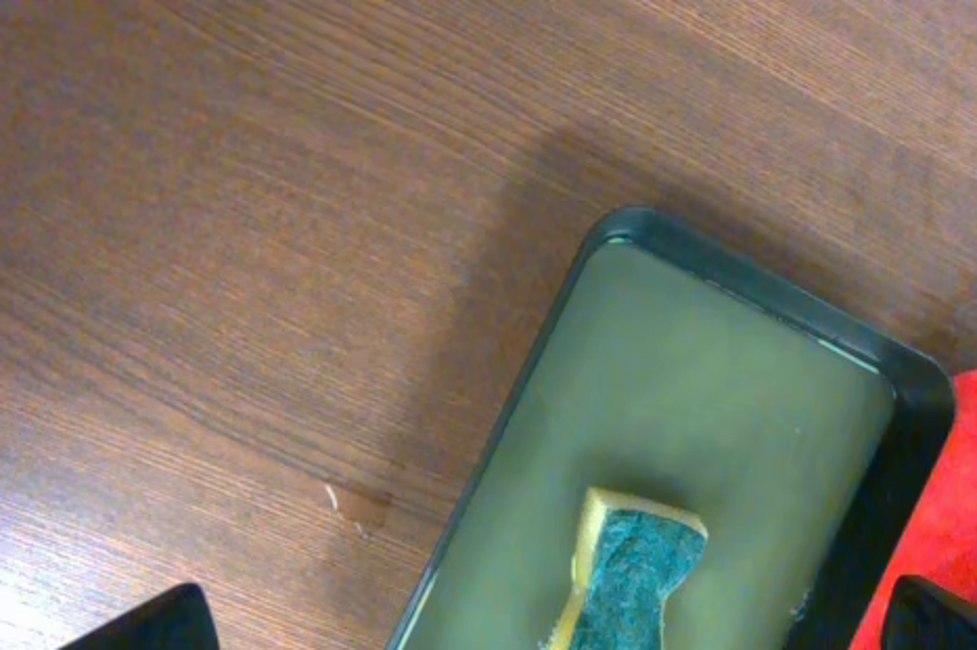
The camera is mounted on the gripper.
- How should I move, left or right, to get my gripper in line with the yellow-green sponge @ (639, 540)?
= right
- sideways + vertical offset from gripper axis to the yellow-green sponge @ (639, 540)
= 3.8 cm right; 12.5 cm down
